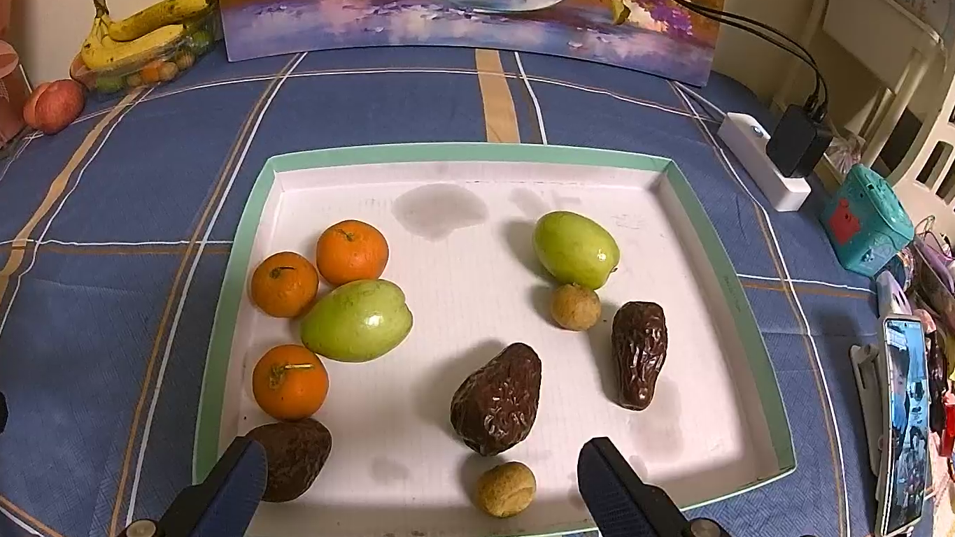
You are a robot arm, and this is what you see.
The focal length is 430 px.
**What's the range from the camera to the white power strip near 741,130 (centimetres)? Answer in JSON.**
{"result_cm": 30.4}

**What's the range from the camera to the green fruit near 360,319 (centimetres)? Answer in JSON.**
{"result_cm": 18.8}

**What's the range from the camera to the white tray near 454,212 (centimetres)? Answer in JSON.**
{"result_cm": 26.7}

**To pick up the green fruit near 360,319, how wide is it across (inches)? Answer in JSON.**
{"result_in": 2.0}

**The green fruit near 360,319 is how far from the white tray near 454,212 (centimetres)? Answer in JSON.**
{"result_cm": 11.5}

